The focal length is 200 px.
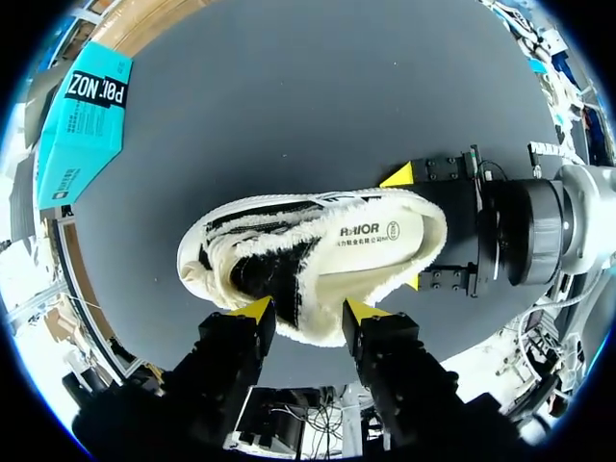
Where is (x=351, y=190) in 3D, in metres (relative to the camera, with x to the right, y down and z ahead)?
(0.042, -0.036, 0.198)

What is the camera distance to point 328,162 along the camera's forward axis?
197mm

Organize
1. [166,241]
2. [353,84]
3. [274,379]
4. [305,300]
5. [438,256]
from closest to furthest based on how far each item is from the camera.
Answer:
[305,300] < [353,84] < [438,256] < [166,241] < [274,379]

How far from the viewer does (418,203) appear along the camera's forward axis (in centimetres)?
14.7

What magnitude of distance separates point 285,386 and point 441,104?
0.459 m

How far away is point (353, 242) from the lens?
175mm

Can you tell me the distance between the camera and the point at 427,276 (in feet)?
0.527

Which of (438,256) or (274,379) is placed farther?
(274,379)

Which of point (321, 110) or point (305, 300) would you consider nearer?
point (305, 300)

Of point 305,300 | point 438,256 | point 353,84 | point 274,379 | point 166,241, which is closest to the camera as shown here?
point 305,300

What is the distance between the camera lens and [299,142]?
19.6cm

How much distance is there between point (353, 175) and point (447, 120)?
138 millimetres

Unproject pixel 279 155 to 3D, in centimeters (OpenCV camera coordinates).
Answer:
(-3.1, -7.3, 20.0)

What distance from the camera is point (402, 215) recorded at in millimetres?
163

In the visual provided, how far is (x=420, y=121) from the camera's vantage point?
17.8 centimetres

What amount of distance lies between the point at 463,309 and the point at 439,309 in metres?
0.047

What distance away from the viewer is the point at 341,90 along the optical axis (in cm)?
18.2

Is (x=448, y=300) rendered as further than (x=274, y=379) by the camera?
No

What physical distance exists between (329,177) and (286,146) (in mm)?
55

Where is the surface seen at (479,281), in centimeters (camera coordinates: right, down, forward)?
(14.4, 4.7, 12.3)

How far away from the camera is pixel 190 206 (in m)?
0.219

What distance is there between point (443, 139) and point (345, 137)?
115mm

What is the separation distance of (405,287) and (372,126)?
18.1 centimetres
